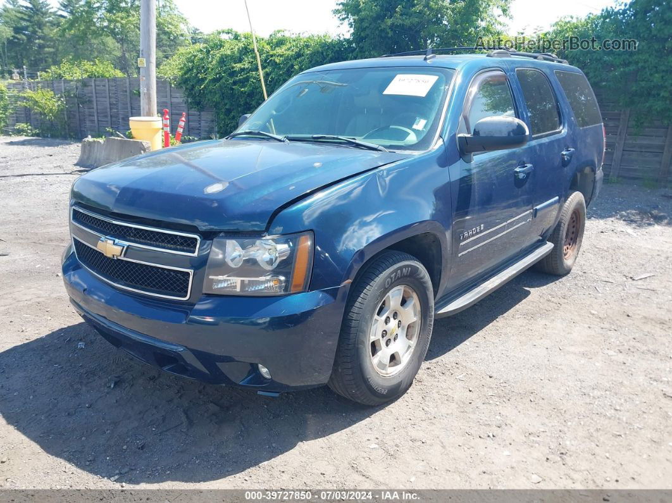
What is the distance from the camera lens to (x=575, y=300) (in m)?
5.12

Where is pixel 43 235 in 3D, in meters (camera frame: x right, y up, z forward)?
(-3.47, 0.20, 6.64)

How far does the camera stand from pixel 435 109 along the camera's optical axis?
12.1 ft

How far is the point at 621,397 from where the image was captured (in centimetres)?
346

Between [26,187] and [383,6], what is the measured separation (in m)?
8.63

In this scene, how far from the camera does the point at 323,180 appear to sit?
2850 mm

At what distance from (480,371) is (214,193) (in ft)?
7.12

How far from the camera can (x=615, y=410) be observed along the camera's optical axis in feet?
10.9

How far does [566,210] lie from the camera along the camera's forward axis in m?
5.28

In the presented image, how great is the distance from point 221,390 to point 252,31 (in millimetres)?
5511

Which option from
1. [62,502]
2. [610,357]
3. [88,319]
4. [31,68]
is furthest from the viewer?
[31,68]

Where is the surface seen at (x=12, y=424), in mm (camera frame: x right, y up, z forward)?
(-1754, -938, 3041)

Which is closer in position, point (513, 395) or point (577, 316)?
point (513, 395)

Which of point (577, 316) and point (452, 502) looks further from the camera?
point (577, 316)

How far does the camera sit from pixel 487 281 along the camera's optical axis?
4.15 metres

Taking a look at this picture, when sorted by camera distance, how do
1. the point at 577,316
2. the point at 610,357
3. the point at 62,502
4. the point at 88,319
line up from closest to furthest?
1. the point at 62,502
2. the point at 88,319
3. the point at 610,357
4. the point at 577,316

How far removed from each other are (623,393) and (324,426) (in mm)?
1904

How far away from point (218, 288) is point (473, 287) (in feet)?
6.86

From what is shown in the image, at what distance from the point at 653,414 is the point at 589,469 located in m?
0.80

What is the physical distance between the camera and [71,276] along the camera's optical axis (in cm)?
329

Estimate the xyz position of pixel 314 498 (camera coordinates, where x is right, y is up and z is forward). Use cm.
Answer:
(-10, -113, 255)

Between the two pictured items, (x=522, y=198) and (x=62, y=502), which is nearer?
(x=62, y=502)

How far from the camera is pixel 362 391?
305 centimetres
